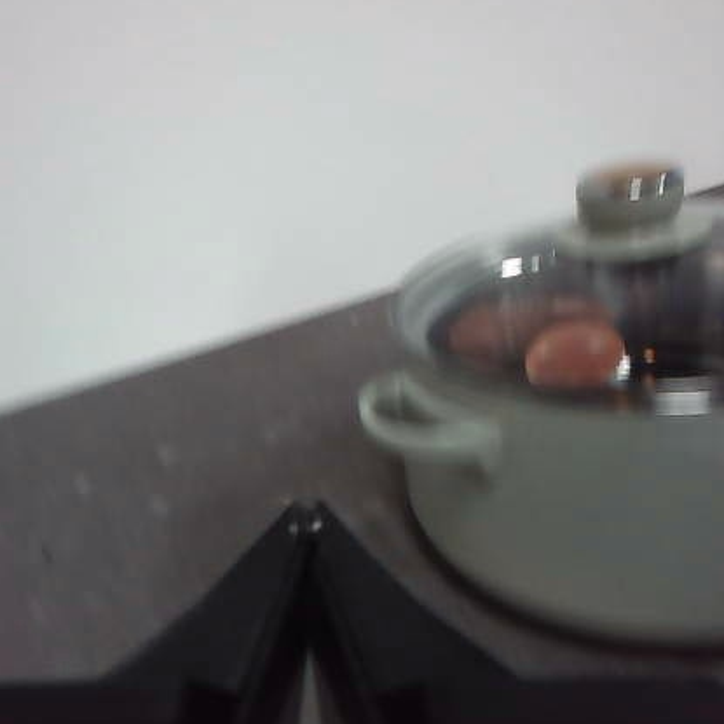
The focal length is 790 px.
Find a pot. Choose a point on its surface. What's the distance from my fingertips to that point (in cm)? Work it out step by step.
Where the fingertips would meet: at (312, 559), depth ≈ 12.3 cm
Pot: at (616, 412), depth ≈ 29.5 cm
Ahead = object depth - fingertip depth = 29.5 - 12.3 = 17.2 cm
Right of the fingertips ≈ 11.4 cm
Down from the fingertips ≈ -1.4 cm
Distance = sqrt(ahead^2 + right^2 + down^2) = sqrt(17.2^2 + 11.4^2 + (-1.4)^2) = 20.7 cm
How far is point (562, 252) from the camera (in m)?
0.376
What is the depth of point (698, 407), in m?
0.286
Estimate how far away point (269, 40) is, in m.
0.727
